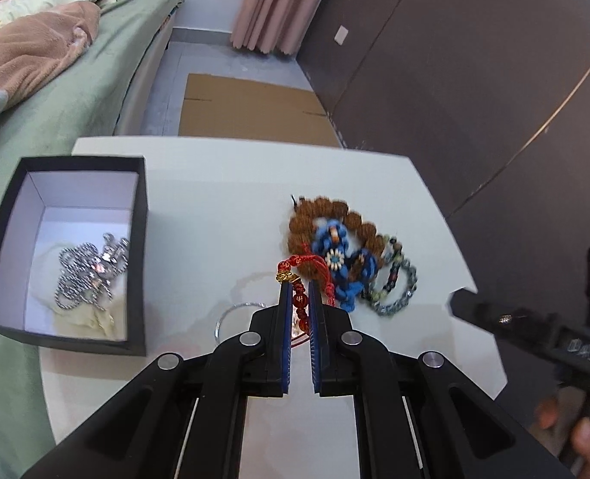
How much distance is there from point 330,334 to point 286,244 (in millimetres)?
144

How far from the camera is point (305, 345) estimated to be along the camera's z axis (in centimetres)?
19.0

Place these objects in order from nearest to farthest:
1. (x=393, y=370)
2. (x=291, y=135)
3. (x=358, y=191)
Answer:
(x=393, y=370)
(x=358, y=191)
(x=291, y=135)

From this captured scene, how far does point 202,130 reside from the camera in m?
0.87

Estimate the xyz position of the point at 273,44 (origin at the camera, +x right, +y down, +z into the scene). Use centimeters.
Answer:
(-13.4, -115.9, 126.3)

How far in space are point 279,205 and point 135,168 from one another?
134mm

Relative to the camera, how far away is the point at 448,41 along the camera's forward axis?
544mm

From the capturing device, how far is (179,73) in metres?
1.01

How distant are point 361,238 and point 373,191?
0.08m

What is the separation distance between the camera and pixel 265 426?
0.481 ft

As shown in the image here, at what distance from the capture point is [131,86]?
0.49 m

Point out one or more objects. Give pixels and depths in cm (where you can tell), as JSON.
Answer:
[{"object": "white table", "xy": [220, 187], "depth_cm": 22.9}, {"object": "dark wall", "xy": [469, 75], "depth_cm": 52.1}, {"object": "silver chain", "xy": [91, 268]}, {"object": "open black box", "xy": [141, 247]}, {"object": "red bead bracelet", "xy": [300, 303]}, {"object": "thin silver hoop", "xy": [233, 314]}]

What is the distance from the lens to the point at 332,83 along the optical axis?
1.14 meters

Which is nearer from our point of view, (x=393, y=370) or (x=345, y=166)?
(x=393, y=370)

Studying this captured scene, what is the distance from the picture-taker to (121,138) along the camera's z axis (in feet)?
0.69

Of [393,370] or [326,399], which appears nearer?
[393,370]

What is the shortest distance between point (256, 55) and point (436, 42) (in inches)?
45.33

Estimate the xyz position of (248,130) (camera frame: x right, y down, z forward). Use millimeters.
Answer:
(-181, -419, 954)
